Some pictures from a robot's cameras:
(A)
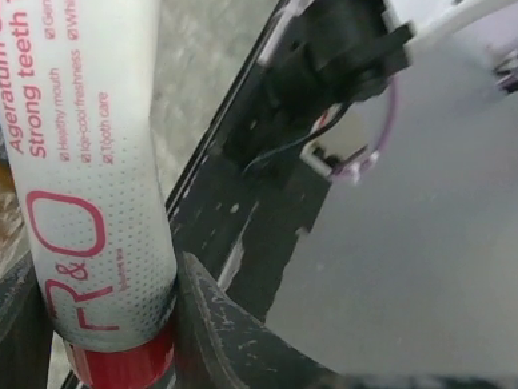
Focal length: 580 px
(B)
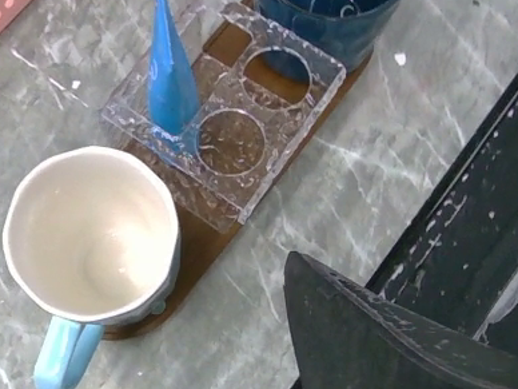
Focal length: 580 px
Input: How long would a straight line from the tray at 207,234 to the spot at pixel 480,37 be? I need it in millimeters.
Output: Roughly 258 millimeters
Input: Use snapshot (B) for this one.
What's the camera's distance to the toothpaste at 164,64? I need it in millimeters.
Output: Roughly 266 millimeters
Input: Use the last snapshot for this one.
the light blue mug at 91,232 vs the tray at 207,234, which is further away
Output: The tray
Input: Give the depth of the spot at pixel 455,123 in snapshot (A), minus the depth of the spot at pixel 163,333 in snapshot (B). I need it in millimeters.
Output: 345 millimeters
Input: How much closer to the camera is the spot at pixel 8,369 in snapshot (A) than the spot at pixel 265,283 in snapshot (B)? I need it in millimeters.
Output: 312 millimeters
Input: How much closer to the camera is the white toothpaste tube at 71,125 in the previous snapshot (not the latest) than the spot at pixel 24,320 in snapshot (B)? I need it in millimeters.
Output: 285 millimeters
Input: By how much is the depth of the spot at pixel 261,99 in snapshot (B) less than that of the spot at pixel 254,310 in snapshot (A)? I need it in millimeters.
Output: 88 millimeters
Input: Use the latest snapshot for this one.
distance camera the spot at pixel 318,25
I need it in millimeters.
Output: Roughly 334 millimeters
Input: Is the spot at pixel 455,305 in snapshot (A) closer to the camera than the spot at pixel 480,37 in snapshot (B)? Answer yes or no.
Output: No
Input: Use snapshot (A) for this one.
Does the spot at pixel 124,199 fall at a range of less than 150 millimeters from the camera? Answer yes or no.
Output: Yes
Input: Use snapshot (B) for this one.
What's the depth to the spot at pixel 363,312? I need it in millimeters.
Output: Roughly 105 millimeters
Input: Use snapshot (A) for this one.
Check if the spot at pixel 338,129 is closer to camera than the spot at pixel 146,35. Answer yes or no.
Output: No
